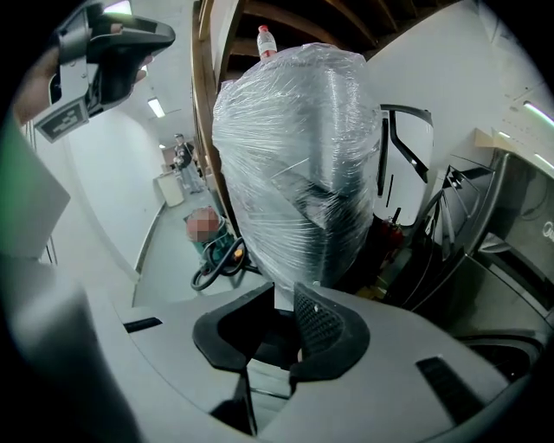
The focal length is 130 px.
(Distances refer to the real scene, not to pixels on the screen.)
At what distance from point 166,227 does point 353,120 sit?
2.536 meters

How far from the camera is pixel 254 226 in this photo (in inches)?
21.24

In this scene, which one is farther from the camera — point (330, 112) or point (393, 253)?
point (393, 253)

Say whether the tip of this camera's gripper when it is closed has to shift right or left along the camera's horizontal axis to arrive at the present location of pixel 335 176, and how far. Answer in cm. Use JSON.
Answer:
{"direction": "right", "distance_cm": 13.4}

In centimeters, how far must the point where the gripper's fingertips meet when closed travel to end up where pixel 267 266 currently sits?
54.9

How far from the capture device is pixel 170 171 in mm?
2235

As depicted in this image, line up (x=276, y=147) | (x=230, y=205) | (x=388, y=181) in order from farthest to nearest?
(x=230, y=205) → (x=388, y=181) → (x=276, y=147)

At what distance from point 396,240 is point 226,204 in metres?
1.237

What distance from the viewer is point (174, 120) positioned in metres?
2.398

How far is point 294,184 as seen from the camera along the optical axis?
1.055ft

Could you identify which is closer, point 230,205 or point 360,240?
point 360,240

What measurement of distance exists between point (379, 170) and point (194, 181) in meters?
3.723

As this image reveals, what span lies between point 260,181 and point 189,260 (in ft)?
4.035

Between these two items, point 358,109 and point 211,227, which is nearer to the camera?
point 358,109

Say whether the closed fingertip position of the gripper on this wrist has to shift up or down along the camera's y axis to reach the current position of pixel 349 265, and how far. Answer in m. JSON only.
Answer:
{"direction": "down", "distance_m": 0.149}

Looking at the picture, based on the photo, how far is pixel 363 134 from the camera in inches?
10.29

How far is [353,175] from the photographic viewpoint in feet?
0.977

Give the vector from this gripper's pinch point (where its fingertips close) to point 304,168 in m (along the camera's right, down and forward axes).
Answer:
(0.062, -0.175, 0.185)

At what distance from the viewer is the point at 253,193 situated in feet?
1.450

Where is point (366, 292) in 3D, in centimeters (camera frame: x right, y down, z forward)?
(51.4, 43.5, 64.1)

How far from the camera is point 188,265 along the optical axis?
3.486 feet

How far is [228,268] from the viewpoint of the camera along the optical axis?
867 millimetres

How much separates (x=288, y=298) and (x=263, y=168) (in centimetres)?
67.7

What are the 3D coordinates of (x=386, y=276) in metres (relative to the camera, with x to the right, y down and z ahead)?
(0.620, 0.330, 0.609)

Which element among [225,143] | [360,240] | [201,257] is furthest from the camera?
[201,257]

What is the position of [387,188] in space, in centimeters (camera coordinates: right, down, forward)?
(73.5, -22.2, 74.2)

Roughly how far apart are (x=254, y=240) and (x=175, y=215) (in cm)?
238.0
